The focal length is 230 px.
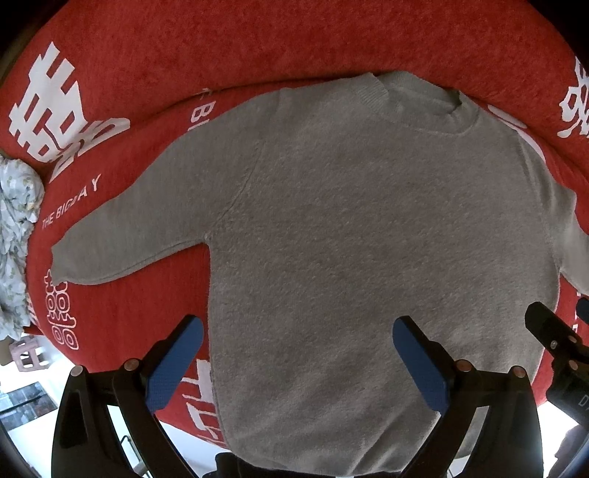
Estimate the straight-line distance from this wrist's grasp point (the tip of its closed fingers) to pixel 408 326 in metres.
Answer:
0.065

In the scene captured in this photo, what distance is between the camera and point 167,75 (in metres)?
0.175

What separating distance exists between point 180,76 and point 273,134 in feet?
0.488

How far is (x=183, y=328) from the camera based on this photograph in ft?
0.297

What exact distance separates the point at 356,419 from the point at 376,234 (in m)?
0.165

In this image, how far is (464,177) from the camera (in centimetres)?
16.4

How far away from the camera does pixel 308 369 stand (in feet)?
0.557

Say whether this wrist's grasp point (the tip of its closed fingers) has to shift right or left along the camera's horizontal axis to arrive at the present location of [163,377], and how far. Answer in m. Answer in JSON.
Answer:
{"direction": "left", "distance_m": 0.051}

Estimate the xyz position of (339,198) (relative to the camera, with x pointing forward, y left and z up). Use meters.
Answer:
(0.182, -0.036, 0.042)

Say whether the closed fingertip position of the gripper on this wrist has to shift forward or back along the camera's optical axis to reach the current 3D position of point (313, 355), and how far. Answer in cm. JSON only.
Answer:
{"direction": "forward", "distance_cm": 4.0}

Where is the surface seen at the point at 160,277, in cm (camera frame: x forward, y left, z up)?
(21.0, 14.4, -3.0)

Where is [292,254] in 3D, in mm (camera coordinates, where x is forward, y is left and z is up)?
(184, 3, -5)

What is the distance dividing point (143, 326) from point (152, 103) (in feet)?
0.971

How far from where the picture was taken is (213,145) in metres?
0.212

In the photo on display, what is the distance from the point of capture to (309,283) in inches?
7.08

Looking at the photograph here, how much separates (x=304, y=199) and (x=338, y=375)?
0.150 metres

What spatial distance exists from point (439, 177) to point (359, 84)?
125 millimetres

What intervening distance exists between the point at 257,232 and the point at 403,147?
0.501 ft

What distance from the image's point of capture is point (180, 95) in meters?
0.218

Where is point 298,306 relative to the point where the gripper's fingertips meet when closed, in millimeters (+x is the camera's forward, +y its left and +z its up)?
(48, -2, -11)

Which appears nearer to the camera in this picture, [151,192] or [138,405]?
[138,405]

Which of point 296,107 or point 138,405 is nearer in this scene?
point 138,405

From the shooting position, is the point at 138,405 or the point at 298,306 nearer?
the point at 138,405

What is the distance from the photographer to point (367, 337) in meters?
0.166

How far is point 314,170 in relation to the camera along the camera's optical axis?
18.7 cm
